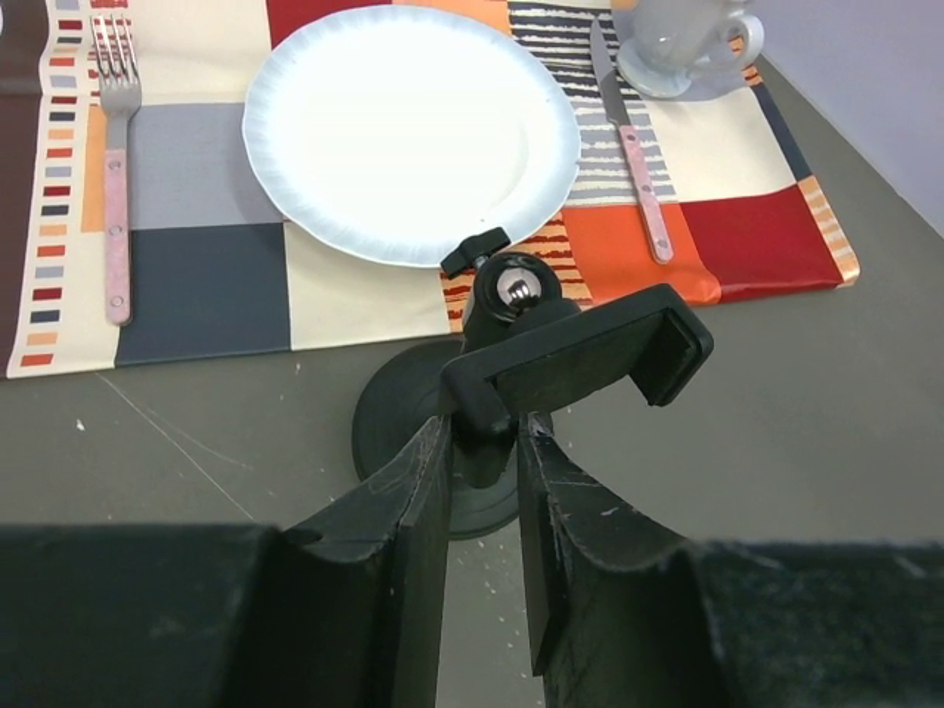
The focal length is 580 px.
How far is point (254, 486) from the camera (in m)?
0.30
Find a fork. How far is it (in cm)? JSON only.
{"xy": [120, 81], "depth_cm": 37.7}
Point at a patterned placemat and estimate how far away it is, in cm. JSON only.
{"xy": [230, 279], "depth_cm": 34.0}
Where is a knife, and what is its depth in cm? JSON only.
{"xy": [605, 73], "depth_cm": 45.3}
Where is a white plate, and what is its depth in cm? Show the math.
Pixel: (404, 132)
Edge pixels: (244, 136), (578, 136)
Apparent size = 578 - 244 = 334 px
Physical size ≈ 20.7 cm
Depth = focal length · physical size / apparent size = 580 · 20.7 / 334 = 35.9 cm
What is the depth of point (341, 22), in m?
0.38
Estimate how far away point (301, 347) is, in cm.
33.1
